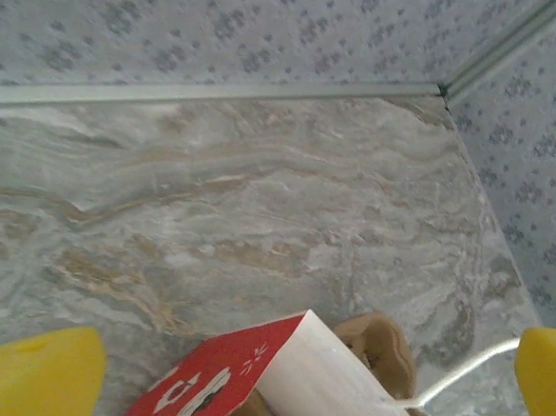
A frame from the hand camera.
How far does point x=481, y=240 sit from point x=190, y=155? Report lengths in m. Approx. 0.476 meters.
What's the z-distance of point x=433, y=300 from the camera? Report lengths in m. Approx. 0.576 meters.
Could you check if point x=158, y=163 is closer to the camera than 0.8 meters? Yes.
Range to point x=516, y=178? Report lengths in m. Approx. 0.715 meters.
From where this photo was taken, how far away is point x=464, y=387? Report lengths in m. Approx. 0.547 meters.
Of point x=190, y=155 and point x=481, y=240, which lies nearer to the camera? Point x=190, y=155.
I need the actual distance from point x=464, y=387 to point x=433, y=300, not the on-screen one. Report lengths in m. Approx. 0.119 meters.
